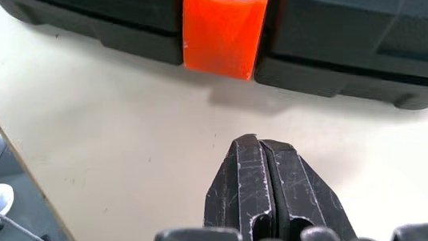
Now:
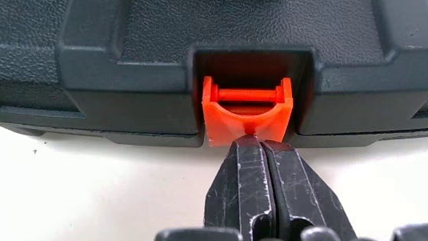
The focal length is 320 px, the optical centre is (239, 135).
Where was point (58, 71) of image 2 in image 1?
out of view
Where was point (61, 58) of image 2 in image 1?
out of view
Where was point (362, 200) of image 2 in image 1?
[320, 138]
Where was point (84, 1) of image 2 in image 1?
out of view
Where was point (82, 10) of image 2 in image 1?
out of view
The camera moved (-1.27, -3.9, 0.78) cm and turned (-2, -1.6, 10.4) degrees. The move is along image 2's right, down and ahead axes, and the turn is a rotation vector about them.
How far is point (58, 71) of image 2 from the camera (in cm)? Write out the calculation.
In image 1: out of view, so can't triangulate
Depth by eye ≈ 9.4 cm
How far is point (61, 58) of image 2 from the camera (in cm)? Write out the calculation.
In image 1: out of view, so can't triangulate
Depth by eye ≈ 9.3 cm
